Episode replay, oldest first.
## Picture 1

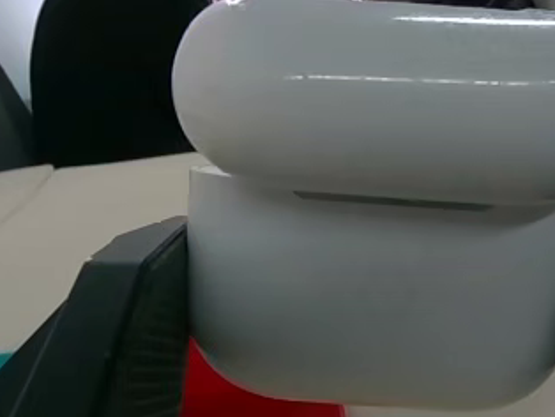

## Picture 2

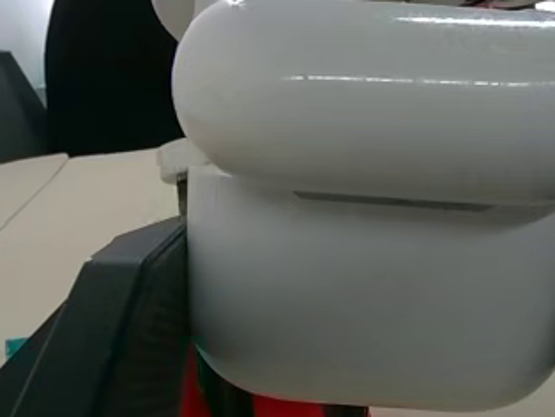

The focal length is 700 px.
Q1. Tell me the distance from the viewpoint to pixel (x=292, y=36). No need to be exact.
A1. 77 millimeters.

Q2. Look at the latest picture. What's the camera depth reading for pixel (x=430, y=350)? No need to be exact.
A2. 85 millimeters.

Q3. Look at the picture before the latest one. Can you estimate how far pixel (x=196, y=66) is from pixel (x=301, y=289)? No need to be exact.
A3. 29 millimeters.

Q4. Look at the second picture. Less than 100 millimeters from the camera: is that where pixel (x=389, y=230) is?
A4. Yes.

